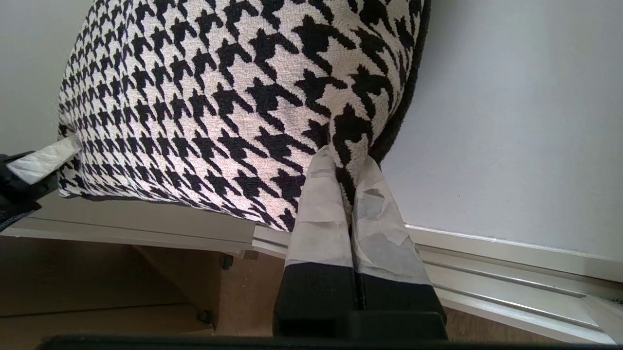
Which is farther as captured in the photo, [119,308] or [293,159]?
[119,308]

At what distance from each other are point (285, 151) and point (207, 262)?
1.007 m

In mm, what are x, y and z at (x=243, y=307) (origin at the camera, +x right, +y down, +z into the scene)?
(-211, 387, 923)

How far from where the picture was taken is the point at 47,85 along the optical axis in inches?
19.29

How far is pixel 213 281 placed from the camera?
3.324 feet

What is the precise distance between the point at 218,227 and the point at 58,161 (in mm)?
515

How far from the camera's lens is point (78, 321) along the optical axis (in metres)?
0.869

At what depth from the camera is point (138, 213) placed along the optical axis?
63.9 centimetres

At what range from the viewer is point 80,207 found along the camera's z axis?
1.817 ft

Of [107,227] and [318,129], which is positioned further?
[107,227]

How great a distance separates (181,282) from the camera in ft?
3.670

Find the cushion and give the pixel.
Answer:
(219, 97)

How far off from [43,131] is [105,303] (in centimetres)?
72.8

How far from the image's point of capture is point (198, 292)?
3.460 ft

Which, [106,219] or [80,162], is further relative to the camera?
[106,219]

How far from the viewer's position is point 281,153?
14.3cm

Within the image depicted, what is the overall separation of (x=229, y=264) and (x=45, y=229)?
1.739ft

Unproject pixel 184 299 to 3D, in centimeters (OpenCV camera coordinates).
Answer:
(-46.1, 43.6, 110.5)
